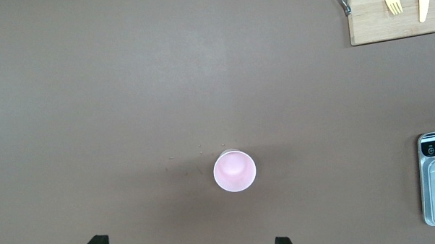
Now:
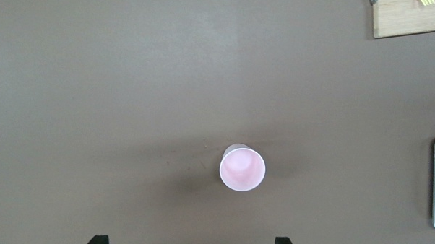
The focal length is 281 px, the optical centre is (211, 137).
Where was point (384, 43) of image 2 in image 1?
[361, 50]
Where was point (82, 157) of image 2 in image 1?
[87, 167]
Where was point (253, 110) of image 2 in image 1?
[243, 116]
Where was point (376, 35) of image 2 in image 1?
[353, 42]
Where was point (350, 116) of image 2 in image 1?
[335, 118]
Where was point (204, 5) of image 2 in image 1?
[193, 23]
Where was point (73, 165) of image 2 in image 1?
[78, 175]
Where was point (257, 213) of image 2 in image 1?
[253, 214]
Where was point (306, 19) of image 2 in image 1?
[287, 31]
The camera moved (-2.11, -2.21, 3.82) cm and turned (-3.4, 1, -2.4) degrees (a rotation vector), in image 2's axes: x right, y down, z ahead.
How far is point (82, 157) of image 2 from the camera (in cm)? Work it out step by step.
In image 1: (87, 167)
Lens distortion: small
With the camera's turn undone = (87, 167) rotated by (3.4, -1, 2.4) degrees = (81, 145)
Disparity in y = 145 − 157 = -12 px
Pixels from centre = 145 − 137 = 8 px
Depth = (focal length × move down − pixels from centre × move ahead) / disparity = (281 × (-2.21) − 8 × 3.82) / (-12) = (-621.01 − 30.56) / (-12) = -651.57 / (-12) = 54.3 cm
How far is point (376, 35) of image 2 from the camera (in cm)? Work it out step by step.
In image 1: (353, 42)
Lens distortion: small
With the camera's turn undone = (353, 42) rotated by (3.4, -1, 2.4) degrees = (354, 30)
Disparity in x = 354 − 376 = -22 px
Pixels from centre = 354 − 211 = 143 px
Depth = (focal length × move right − pixels from centre × move ahead) / disparity = (281 × (-2.11) − 143 × 3.82) / (-22) = (-592.91 − 546.26) / (-22) = -1139.17 / (-22) = 51.8 cm
